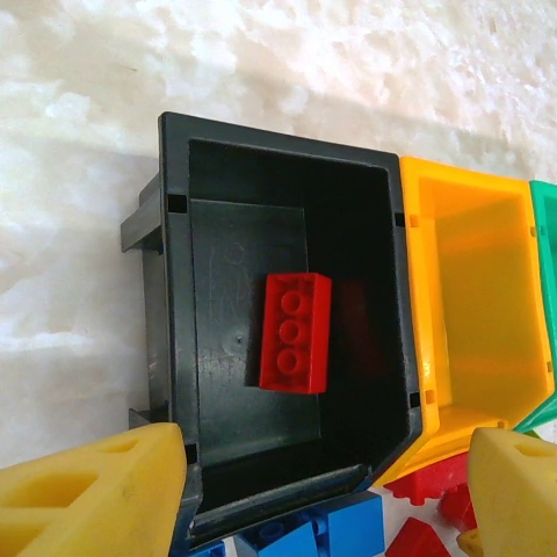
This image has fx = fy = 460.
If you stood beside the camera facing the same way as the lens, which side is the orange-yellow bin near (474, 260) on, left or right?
right
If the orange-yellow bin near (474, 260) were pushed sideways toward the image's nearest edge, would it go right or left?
right
